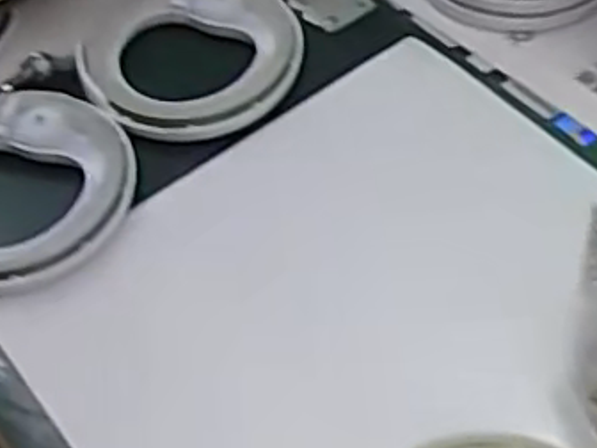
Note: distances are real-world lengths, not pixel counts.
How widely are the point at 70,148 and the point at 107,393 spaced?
0.455 ft

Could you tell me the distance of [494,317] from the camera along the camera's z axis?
550mm

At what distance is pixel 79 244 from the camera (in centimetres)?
52.7

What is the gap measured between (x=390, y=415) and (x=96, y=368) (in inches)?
6.14

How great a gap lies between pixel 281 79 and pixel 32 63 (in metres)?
0.15

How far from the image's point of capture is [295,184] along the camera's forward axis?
59.0cm

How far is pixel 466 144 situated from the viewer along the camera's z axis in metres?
0.59

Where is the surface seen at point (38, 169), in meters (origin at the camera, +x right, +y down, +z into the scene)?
(-0.148, -0.031, 0.583)

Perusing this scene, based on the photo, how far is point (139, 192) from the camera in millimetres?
564

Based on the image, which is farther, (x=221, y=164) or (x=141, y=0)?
(x=141, y=0)

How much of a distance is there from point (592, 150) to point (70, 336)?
31.1cm

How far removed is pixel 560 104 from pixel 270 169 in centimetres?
18.9

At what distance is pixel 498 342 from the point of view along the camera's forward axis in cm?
54.5

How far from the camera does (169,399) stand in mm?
551

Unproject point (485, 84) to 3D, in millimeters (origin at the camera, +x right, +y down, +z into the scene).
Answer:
(113, -84, 624)

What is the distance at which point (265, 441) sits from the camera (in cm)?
54.4

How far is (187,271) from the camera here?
1.867 ft

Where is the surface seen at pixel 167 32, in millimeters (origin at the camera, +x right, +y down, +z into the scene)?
(-82, -120, 644)

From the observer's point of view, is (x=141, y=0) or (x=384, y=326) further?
(x=141, y=0)

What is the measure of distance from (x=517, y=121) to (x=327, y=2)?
0.511 ft
